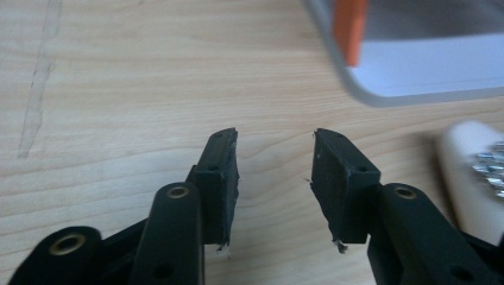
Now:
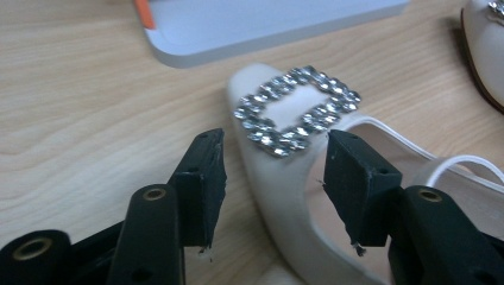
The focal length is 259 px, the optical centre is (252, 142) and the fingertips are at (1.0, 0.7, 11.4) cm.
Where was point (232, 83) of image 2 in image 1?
[453, 135]
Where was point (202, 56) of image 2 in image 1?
[398, 99]
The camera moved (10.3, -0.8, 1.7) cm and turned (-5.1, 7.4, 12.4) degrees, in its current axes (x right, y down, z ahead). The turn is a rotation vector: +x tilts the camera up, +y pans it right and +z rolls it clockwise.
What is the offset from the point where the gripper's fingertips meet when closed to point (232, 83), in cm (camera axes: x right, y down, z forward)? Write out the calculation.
Match in image 1: (453, 135)
Lens distortion: small
Corrected for the turn = (453, 135) rotated by (5.1, -7.4, -12.4) degrees = (398, 77)
Disparity in x = 398 - 232 = 166 px
Pixels from centre = 398 - 252 = 146 px
Depth = (focal length * move right - pixels from centre * move ahead) / disparity = (259 * 10.3 - 146 * 1.7) / 166 = (2667.7 - 248.2) / 166 = 2419.5 / 166 = 14.6 cm
Right of the camera = (x - centre x) * depth / focal length = (232 - 252) * 14.6 / 259 = -1.1 cm
Down from the camera = (y - centre y) * depth / focal length = (83 - 142) * 14.6 / 259 = -3.3 cm
Offset = (right, down, depth) - fingertips = (-1.1, -3.3, 14.6) - (1.0, 0.7, 11.4) = (-2.1, -4.0, 3.2) cm
Between the fingers? no
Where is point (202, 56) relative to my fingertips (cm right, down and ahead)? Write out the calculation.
Match in image 1: (398, 99)
Lens distortion: small
Corrected for the turn = (398, 99) rotated by (5.1, -7.4, -12.4) degrees = (345, 52)
Disparity in x = 345 - 202 = 143 px
Pixels from centre = 345 - 252 = 93 px
Depth = (focal length * move right - pixels from centre * move ahead) / disparity = (259 * 10.3 - 93 * 1.7) / 143 = (2667.7 - 158.1) / 143 = 2509.6 / 143 = 17.5 cm
Right of the camera = (x - centre x) * depth / focal length = (202 - 252) * 17.5 / 259 = -3.4 cm
Down from the camera = (y - centre y) * depth / focal length = (56 - 142) * 17.5 / 259 = -5.8 cm
Offset = (right, down, depth) - fingertips = (-3.4, -5.8, 17.5) - (1.0, 0.7, 11.4) = (-4.4, -6.5, 6.1) cm
Between the fingers? no
